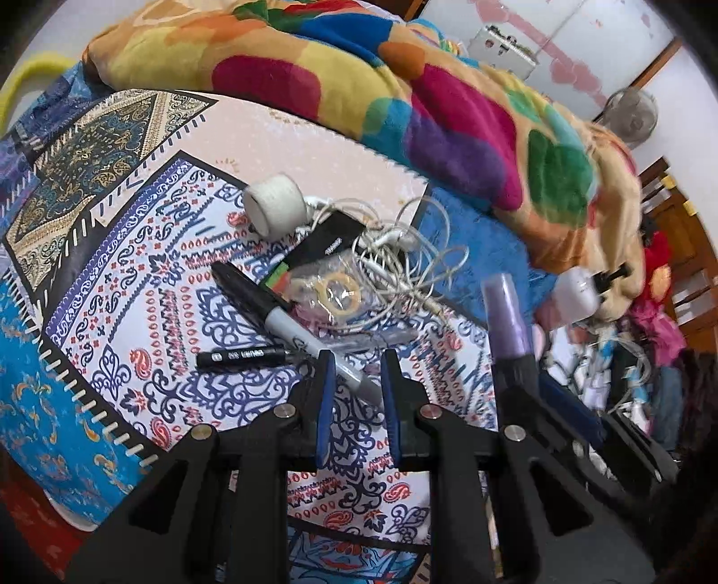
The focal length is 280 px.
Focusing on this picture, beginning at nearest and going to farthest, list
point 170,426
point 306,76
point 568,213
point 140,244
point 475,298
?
point 170,426 → point 140,244 → point 475,298 → point 306,76 → point 568,213

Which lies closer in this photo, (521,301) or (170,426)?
(170,426)

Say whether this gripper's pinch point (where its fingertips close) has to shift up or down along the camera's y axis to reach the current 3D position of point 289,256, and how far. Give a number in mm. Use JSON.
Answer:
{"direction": "up", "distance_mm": 55}

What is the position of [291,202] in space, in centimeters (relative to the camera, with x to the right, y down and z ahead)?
(-3.7, -4.7, 14.2)

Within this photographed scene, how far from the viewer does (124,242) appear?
0.13m

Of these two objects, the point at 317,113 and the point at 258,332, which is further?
the point at 317,113

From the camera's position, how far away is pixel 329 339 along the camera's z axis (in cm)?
15.5

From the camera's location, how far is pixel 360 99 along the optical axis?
0.796 feet

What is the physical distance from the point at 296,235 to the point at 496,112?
0.29 meters

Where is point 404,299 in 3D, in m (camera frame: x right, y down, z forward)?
(0.030, 0.006, 0.182)

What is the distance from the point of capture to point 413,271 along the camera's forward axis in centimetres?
19.1

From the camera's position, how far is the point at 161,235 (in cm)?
14.3

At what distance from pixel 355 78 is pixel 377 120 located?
0.194ft

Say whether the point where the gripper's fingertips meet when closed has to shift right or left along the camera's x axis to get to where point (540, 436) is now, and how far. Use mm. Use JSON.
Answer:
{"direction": "right", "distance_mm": 75}

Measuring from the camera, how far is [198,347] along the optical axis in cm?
13.0

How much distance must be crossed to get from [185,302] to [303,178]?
122 mm

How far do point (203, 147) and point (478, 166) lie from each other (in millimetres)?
267

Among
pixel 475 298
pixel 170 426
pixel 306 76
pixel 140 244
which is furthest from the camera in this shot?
pixel 306 76

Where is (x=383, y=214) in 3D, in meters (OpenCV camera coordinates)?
(0.019, -0.058, 0.205)

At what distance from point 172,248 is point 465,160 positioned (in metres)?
0.28

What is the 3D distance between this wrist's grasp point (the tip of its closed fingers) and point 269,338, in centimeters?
5.3

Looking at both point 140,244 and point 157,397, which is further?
point 140,244

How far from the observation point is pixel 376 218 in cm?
20.1

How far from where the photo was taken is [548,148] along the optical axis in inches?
10.66

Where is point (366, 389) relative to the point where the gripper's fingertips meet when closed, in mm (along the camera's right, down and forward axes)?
(4, 16, 5)

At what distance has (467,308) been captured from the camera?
0.651 feet

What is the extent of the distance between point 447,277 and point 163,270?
0.647 feet
